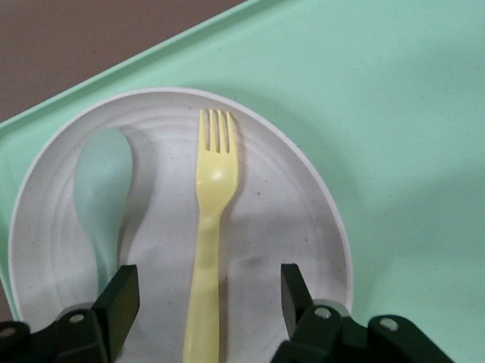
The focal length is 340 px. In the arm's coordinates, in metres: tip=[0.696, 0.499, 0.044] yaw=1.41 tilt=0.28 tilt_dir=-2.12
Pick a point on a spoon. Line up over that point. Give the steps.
Spoon: at (106, 187)
Spot straight below the gripper: (228, 255)
Error right in the image ≈ -0.063 m
Error up in the image ≈ 0.041 m
Image right, in the arm's axes = (cos(yaw), sin(yaw)) = (cos(1.41), sin(1.41)) = (0.160, 0.987)
Image up, in the arm's axes = (-sin(yaw), cos(yaw)) = (-0.987, 0.160)
Move = error right × image right + error up × image up = -0.063 × (0.160, 0.987) + 0.041 × (-0.987, 0.160) = (-0.051, -0.056) m
Goal = tip + move = (0.696, 0.499) + (-0.051, -0.056) = (0.645, 0.443) m
Length of the move = √((-0.051)² + (-0.056)²) = 0.076 m
Lined up before moving (within 0.02 m)? 0.076 ≥ 0.02, so no
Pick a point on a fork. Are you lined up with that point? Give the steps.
Fork: at (212, 214)
Spot straight below the gripper: (228, 255)
Error right in the image ≈ -0.006 m
Error up in the image ≈ 0.026 m
Image right, in the arm's axes = (cos(yaw), sin(yaw)) = (cos(1.41), sin(1.41)) = (0.160, 0.987)
Image up, in the arm's axes = (-sin(yaw), cos(yaw)) = (-0.987, 0.160)
Move = error right × image right + error up × image up = -0.006 × (0.160, 0.987) + 0.026 × (-0.987, 0.160) = (-0.027, -0.002) m
Goal = tip + move = (0.696, 0.499) + (-0.027, -0.002) = (0.669, 0.497) m
Length of the move = √((-0.027)² + (-0.002)²) = 0.027 m
Lined up (within 0.02 m)? 0.027 ≥ 0.02, so no
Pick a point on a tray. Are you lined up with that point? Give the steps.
Tray: at (405, 116)
Spot straight below the gripper: (228, 255)
Error right in the image ≈ 0.096 m
Error up in the image ≈ 0.078 m
Image right, in the arm's axes = (cos(yaw), sin(yaw)) = (cos(1.41), sin(1.41)) = (0.160, 0.987)
Image up, in the arm's axes = (-sin(yaw), cos(yaw)) = (-0.987, 0.160)
Move = error right × image right + error up × image up = 0.096 × (0.160, 0.987) + 0.078 × (-0.987, 0.160) = (-0.062, 0.107) m
Goal = tip + move = (0.696, 0.499) + (-0.062, 0.107) = (0.634, 0.606) m
Length of the move = √((-0.062)² + 0.107²) = 0.124 m
Lined up (within 0.02 m)? 0.124 ≥ 0.02, so no
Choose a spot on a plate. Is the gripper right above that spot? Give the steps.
Plate: at (282, 232)
Spot straight below the gripper: (228, 255)
Error right in the image ≈ 0.031 m
Error up in the image ≈ 0.015 m
Image right, in the arm's axes = (cos(yaw), sin(yaw)) = (cos(1.41), sin(1.41)) = (0.160, 0.987)
Image up, in the arm's axes = (-sin(yaw), cos(yaw)) = (-0.987, 0.160)
Move = error right × image right + error up × image up = 0.031 × (0.160, 0.987) + 0.015 × (-0.987, 0.160) = (-0.010, 0.033) m
Goal = tip + move = (0.696, 0.499) + (-0.010, 0.033) = (0.686, 0.532) m
Length of the move = √((-0.010)² + 0.033²) = 0.034 m
Lined up (within 0.02 m)? 0.034 ≥ 0.02, so no
